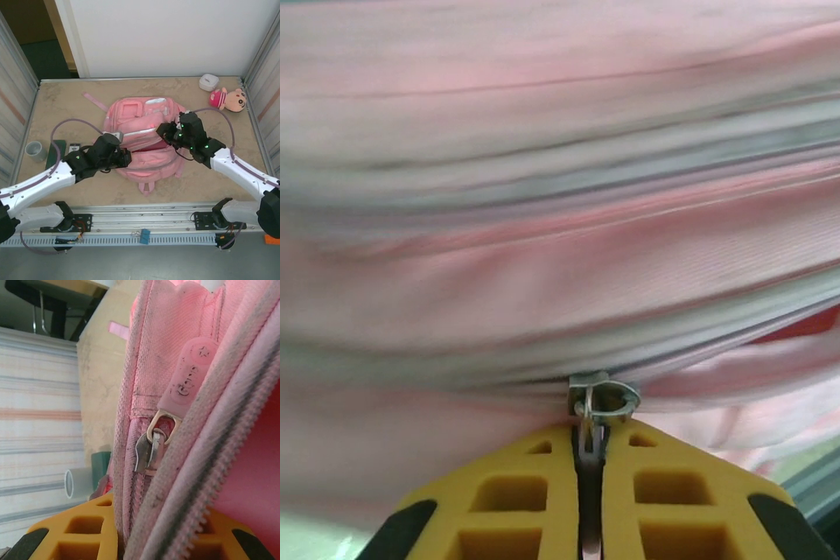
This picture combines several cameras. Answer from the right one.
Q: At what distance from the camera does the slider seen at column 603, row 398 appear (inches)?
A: Approximately 3.4 inches.
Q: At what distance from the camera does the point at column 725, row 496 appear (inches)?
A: Approximately 2.4 inches.
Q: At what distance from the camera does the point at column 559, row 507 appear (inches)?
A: Approximately 2.4 inches.
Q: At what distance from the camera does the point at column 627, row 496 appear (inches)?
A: Approximately 2.5 inches.
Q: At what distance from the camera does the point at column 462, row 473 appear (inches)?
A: Approximately 2.8 inches.
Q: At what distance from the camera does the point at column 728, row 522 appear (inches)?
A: Approximately 2.2 inches.
